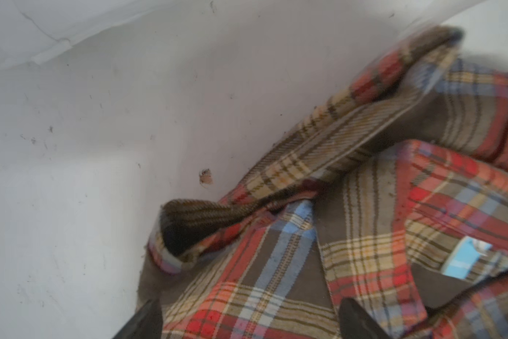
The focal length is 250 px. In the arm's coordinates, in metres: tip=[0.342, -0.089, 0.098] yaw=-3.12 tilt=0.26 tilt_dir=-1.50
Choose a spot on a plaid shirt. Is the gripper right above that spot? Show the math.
Plaid shirt: at (428, 158)
Going straight down, the gripper lands at: (223, 239)
Error right in the image ≈ 0.095 m
Error up in the image ≈ 0.043 m
Image right, in the arm's axes = (cos(yaw), sin(yaw)) = (cos(-3.12), sin(-3.12)) = (-1.000, -0.022)
Image up, in the arm's axes = (-sin(yaw), cos(yaw)) = (0.022, -1.000)
Move = error right · image right + error up · image up = 0.095 · (-1.000, -0.022) + 0.043 · (0.022, -1.000) = (-0.094, -0.045) m
Target = tip + move = (0.342, -0.089) + (-0.094, -0.045) = (0.248, -0.134) m
Distance to move = √((-0.094)² + (-0.045)²) = 0.104 m
Lined up (within 0.02 m)? 0.104 ≥ 0.02, so no
